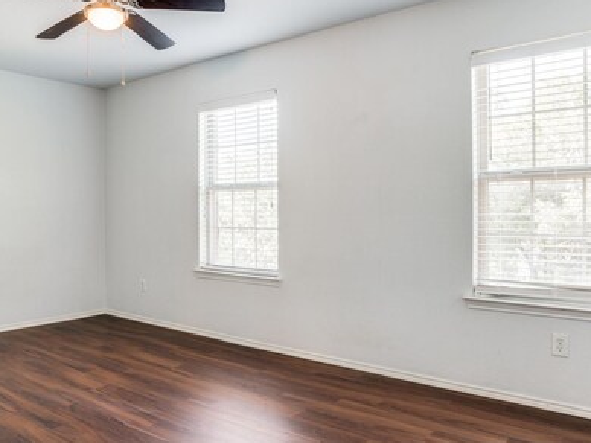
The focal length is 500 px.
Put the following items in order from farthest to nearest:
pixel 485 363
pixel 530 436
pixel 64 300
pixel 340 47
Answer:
pixel 64 300 > pixel 340 47 > pixel 485 363 > pixel 530 436

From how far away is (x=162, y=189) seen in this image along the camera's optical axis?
192 inches

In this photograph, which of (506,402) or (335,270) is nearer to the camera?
(506,402)

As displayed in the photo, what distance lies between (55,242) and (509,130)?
14.1ft

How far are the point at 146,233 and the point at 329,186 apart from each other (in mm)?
2228

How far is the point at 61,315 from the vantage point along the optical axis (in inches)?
200

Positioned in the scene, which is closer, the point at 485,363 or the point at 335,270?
the point at 485,363

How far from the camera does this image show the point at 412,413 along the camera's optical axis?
2832 mm

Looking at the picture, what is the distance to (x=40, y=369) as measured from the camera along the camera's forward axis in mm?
3521

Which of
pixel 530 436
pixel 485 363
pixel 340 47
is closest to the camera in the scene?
pixel 530 436

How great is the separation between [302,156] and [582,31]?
192 cm

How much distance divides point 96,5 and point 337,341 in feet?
8.77

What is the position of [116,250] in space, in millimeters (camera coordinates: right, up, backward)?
(-1957, -314, -5355)

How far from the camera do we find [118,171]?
5319 mm

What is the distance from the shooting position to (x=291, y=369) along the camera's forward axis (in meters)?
3.62

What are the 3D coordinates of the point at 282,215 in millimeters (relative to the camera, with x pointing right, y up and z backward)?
(-111, 50, -4016)

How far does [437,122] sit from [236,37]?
1.68m

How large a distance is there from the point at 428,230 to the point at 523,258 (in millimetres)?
568

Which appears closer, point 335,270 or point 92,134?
point 335,270

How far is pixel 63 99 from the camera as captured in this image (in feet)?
16.6

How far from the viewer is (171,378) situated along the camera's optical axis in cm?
338

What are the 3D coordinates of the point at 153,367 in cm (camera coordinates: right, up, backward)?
(-104, -107, -360)

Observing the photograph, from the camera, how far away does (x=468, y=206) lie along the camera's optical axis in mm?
3142
